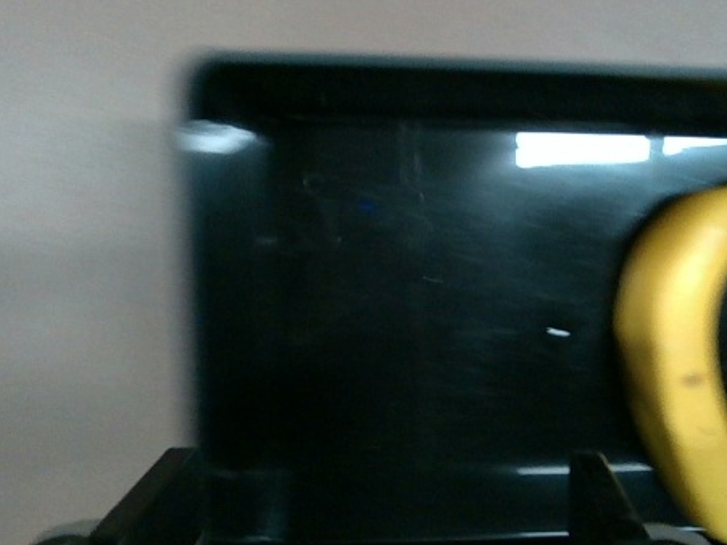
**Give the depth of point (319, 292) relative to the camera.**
around 32 cm

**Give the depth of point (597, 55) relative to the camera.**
around 30 cm

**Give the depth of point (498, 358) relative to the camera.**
around 32 cm

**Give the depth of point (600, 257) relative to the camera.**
around 31 cm

